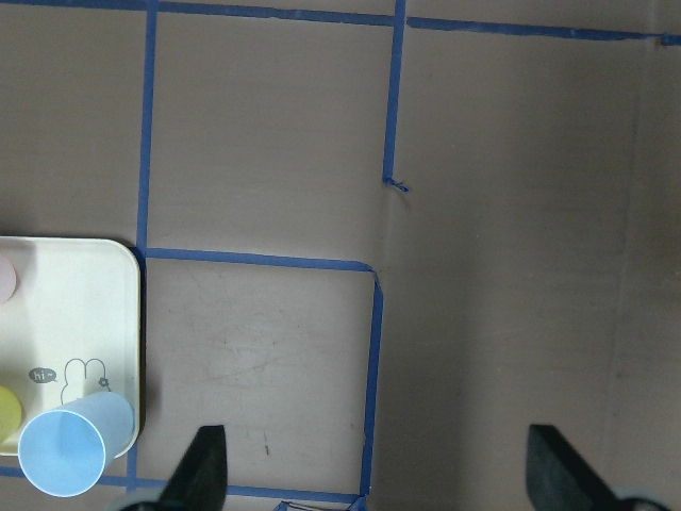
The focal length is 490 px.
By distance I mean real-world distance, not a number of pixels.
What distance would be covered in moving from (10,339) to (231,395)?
0.233m

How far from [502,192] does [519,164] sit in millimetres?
31

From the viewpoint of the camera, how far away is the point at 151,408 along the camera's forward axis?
507 mm

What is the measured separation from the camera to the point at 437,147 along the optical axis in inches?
19.00

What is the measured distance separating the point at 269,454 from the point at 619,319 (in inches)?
14.86

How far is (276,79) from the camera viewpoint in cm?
48.2

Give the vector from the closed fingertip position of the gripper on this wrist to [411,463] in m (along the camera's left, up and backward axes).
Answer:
(-0.057, -0.153, -0.343)

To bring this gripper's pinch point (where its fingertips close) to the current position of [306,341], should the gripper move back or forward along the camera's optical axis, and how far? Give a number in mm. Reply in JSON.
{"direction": "forward", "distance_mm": 337}

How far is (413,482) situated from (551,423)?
153 millimetres

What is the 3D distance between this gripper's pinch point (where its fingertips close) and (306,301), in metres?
0.339

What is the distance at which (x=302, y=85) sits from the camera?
0.482 metres

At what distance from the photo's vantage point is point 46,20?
1.583 feet

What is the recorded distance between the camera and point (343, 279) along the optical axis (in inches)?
19.39

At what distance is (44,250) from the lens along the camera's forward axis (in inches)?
19.43

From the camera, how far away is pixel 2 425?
0.469 meters

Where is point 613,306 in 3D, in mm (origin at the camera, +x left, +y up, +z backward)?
(-268, -48, -489)

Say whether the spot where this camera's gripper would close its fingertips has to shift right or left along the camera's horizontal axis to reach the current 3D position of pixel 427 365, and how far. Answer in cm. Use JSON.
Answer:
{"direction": "right", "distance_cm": 7.2}

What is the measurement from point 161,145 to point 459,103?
0.295 meters

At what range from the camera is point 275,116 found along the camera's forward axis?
1.588 feet

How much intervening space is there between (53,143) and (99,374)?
236mm

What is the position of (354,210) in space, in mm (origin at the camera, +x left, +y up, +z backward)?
(-12, 47, -488)

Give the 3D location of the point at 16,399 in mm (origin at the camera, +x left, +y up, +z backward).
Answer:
(332, -145, -499)
